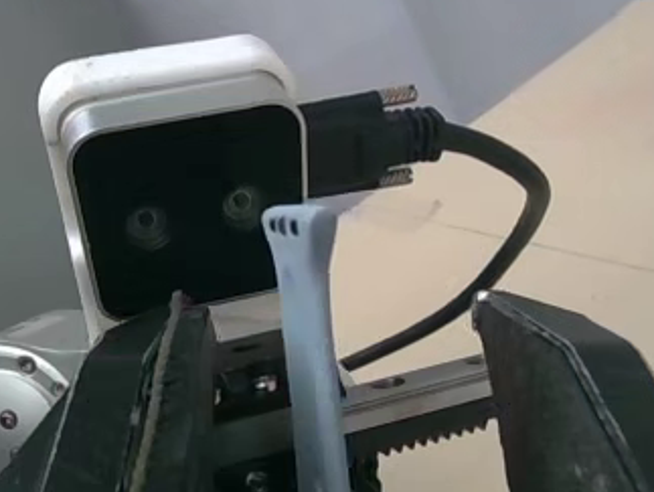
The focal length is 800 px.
- Please tell me the depth of the strap at [318, 403] as seen from the camera.
(a) 0.109 m
(b) 1.003 m
(c) 0.479 m
(d) 0.229 m
- a
- Relative to pixel [181, 395], how far back does pixel [270, 144] sit?
(a) 0.107 m
(b) 0.069 m
- b
- Estimate the distance from the camera to pixel [288, 144].
(a) 0.248 m
(b) 0.081 m
(c) 0.046 m
(d) 0.141 m
- d
- Let me check the distance from pixel [205, 211] to pixel [288, 144].
- 0.019 m
- Pixel [126, 250] to the strap at [318, 403], how far?
(a) 0.488 m
(b) 0.050 m
(c) 0.228 m
(d) 0.106 m
- b
- Based on this photo, what's the distance between pixel [181, 395] and pixel [270, 144]?
(a) 0.160 m
(b) 0.076 m
(c) 0.036 m
(d) 0.017 m
- b
